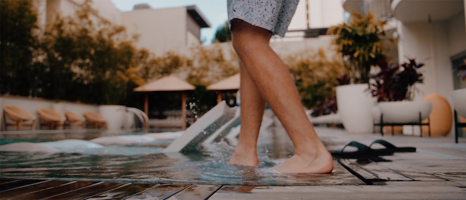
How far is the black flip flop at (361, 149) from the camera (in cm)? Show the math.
Edge pixels: (329, 152), (394, 152)
Actual size: about 27.9 cm
Apparent size = 394 - 329 = 65 px
Focal length: about 320 px
Distance from the camera = focal length * actual size / apparent size = 320 * 27.9 / 65 = 137.4 cm
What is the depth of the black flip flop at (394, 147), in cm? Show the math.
Edge pixels: (371, 142), (416, 151)
Actual size: about 21.7 cm
Apparent size = sqrt((416 - 371)^2 + (151 - 142)^2) = 46 px
Distance from the camera = focal length * actual size / apparent size = 320 * 21.7 / 46 = 151.0 cm
